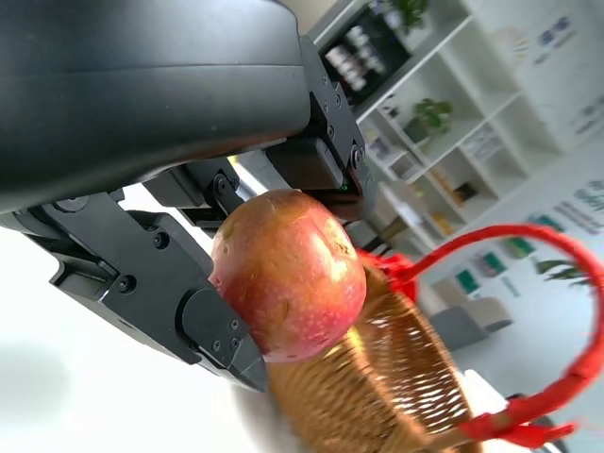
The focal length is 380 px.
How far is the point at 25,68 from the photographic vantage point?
0.05m

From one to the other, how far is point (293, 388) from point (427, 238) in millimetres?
2934

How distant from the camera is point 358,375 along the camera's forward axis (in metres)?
0.21

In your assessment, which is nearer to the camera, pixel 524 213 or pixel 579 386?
pixel 579 386

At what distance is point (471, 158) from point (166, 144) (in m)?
4.08

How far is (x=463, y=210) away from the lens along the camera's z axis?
157.73 inches

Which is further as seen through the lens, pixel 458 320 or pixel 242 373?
pixel 458 320

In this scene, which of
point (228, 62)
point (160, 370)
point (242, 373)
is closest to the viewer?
point (228, 62)

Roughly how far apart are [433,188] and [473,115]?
31.30 inches

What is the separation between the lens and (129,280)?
0.287ft

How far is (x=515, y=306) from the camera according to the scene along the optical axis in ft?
9.64

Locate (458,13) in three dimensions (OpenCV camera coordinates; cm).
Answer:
(125.8, -177.3, 308.3)

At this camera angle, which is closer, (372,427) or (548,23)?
(372,427)

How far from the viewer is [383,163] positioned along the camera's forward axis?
379.9 centimetres

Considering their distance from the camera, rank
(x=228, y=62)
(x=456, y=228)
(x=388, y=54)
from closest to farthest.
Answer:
(x=228, y=62) < (x=388, y=54) < (x=456, y=228)

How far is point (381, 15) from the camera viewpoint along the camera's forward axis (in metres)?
3.09

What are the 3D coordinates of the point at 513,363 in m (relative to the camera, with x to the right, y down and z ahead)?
(1.490, 0.990, 2.672)

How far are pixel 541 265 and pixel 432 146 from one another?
212.2cm

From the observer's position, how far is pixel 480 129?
358.2cm

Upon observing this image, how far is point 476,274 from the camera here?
11.183 feet

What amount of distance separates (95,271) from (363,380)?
0.16m

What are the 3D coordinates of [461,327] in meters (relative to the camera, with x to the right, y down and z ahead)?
(1.127, 0.739, 2.710)

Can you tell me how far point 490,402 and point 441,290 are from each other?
293.9 centimetres
